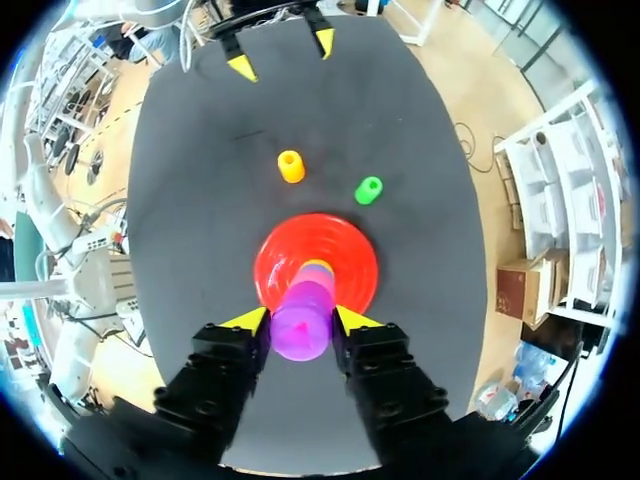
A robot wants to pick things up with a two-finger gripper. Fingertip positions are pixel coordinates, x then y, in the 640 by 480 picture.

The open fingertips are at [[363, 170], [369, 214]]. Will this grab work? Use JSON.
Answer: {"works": true}

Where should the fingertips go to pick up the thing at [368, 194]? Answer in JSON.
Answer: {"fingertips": [[354, 181], [379, 203]]}

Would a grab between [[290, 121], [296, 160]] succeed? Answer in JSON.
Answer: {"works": false, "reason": "finger_hits_object"}

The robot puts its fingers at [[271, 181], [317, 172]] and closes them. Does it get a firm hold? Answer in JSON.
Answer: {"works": true}

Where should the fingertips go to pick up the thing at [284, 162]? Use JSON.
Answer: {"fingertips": [[275, 175], [309, 163]]}

